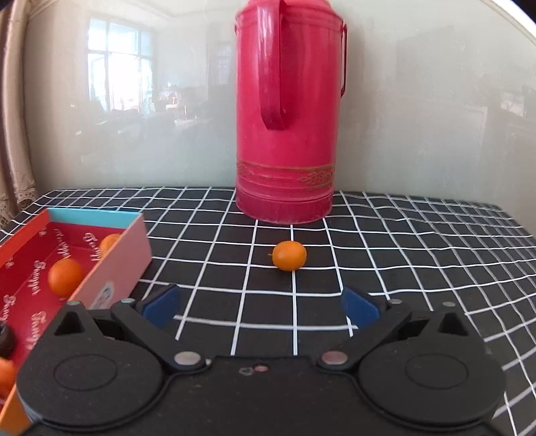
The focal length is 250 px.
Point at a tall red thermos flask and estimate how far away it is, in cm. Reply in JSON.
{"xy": [291, 53], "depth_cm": 21.9}
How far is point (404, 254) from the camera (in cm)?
26.9
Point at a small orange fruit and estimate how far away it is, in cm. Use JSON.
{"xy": [289, 255], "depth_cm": 23.5}
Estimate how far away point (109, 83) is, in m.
0.369
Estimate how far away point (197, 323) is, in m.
0.188
